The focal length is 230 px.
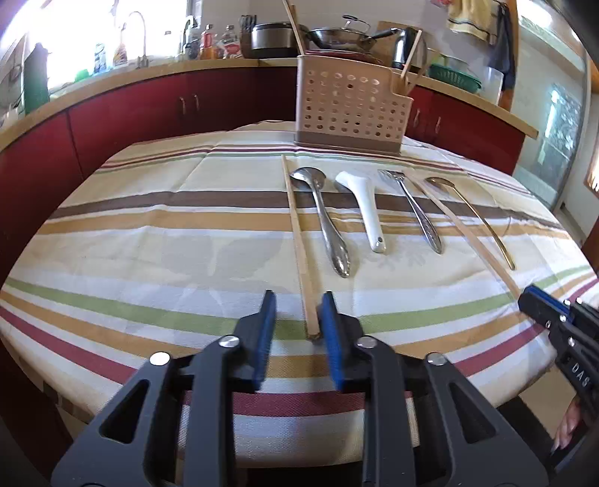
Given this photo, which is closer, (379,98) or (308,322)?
(308,322)

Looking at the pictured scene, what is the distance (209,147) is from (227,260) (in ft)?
0.84

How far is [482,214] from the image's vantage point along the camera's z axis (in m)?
0.23

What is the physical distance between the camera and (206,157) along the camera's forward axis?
11.62 inches

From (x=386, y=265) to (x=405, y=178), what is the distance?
0.18m

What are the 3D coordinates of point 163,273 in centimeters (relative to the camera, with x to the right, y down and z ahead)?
(-9.5, 2.2, 14.1)

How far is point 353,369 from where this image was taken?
0.07 meters

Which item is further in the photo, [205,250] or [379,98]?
[379,98]

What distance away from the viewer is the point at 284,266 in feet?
0.51

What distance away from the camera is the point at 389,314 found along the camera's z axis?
0.424 feet

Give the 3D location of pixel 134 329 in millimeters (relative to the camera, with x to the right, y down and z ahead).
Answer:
(-100, 53, 106)

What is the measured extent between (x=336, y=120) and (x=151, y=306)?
13.21 inches

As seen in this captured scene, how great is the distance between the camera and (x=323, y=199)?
0.22 metres

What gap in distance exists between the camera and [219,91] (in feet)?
2.29

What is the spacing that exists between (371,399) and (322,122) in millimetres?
350

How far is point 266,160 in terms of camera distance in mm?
287

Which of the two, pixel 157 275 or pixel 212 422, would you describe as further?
pixel 157 275
